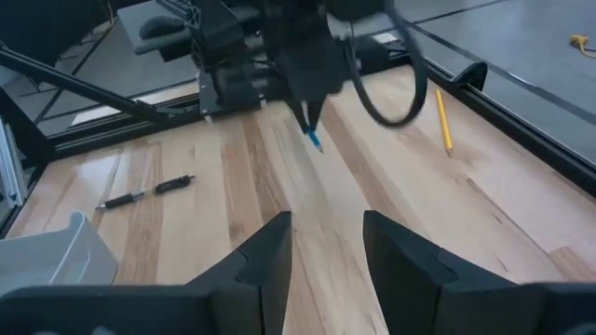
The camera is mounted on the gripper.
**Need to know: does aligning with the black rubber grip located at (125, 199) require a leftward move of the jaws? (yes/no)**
yes

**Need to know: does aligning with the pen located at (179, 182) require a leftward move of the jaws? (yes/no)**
yes

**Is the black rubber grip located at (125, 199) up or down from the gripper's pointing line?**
down

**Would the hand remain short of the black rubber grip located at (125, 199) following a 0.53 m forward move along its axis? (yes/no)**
no

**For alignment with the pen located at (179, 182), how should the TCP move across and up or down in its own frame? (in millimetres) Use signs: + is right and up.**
[-187, -119]

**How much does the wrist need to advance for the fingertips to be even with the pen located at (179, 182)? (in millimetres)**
314

